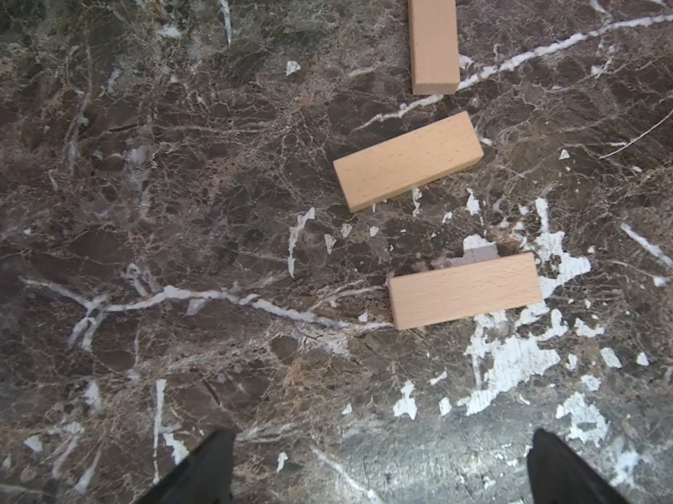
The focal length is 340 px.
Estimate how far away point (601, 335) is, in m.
0.216
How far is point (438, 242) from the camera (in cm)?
21.8
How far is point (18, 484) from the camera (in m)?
0.190
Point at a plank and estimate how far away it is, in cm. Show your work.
Location: (438, 150)
Edges: (341, 187), (476, 135)
Apparent size = √((476 − 341)² + (187 − 135)²) = 145 px
Real size ≈ 8.9 cm
Distance = focal length × real size ÷ apparent size = 340 × 8.9 ÷ 145 = 20.9 cm
